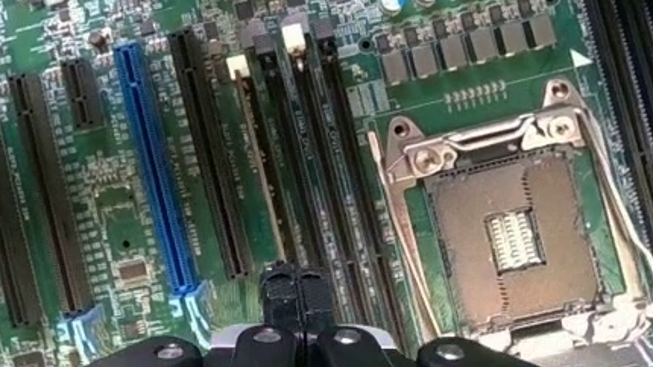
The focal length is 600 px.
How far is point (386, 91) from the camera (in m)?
0.21
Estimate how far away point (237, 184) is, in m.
0.22
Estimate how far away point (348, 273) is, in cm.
20.7
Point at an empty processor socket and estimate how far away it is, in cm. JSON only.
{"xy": [506, 237], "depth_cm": 20.7}
